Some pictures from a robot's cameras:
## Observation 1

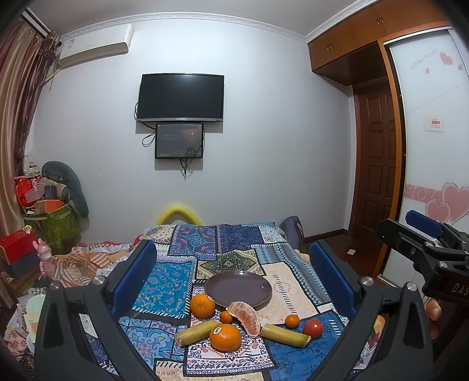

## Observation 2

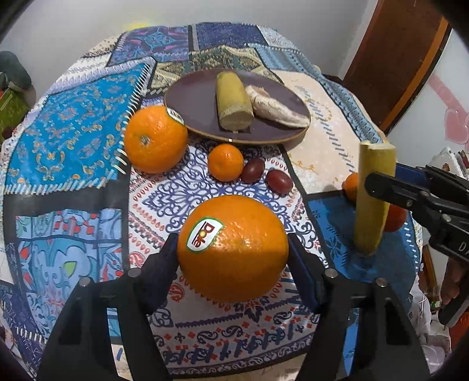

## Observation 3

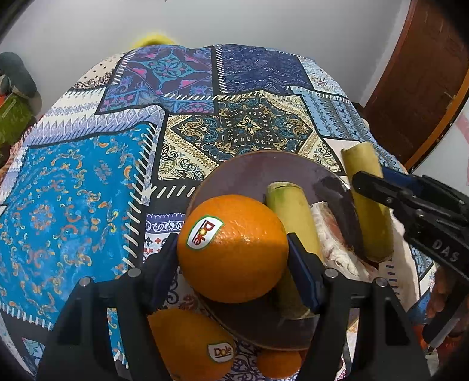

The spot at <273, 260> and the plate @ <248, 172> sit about 0.11 m from each other.
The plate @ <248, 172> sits 0.18 m from the camera.
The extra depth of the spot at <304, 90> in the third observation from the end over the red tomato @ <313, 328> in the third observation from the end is 1.40 m.
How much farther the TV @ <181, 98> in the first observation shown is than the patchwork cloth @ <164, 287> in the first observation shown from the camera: 0.87 m.
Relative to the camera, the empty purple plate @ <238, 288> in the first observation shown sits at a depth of 0.50 m.
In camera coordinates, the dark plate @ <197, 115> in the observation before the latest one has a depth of 0.20 m.
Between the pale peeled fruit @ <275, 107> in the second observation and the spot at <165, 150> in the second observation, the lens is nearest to the spot at <165, 150> in the second observation.
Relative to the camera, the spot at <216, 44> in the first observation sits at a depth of 1.38 m.
